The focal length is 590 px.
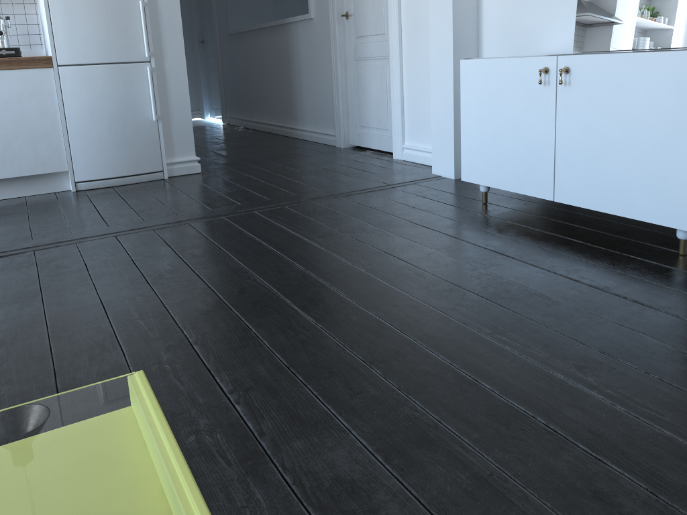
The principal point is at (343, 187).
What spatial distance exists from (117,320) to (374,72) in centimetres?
334

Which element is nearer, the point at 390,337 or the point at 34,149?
the point at 390,337

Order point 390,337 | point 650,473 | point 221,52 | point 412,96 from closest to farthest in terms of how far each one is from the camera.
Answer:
point 650,473
point 390,337
point 412,96
point 221,52

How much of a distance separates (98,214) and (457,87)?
2195 mm

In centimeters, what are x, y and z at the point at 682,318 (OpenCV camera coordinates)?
(95, 37, 166)

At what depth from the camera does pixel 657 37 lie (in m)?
2.56

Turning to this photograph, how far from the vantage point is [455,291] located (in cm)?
193

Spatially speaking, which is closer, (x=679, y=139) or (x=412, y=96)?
(x=679, y=139)

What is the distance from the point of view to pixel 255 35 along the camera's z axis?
6.67 metres

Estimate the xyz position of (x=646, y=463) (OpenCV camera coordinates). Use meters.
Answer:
(0.56, 0.51, 1.09)

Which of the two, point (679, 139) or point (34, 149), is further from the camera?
point (34, 149)

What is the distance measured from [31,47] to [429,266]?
355 centimetres

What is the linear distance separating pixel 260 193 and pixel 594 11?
80.6 inches

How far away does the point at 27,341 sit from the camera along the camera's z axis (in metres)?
1.73

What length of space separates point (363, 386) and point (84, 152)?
3.12m

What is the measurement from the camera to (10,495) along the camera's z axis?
7800 millimetres

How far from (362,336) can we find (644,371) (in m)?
0.71

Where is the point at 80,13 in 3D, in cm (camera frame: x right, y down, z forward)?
(-166, -110, 374)

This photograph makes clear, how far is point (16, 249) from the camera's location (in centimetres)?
264

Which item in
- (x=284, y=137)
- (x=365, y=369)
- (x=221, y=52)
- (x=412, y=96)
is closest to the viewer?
(x=365, y=369)

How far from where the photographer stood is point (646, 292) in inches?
72.5

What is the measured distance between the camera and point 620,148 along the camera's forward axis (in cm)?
222

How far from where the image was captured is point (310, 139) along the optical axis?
18.9 ft
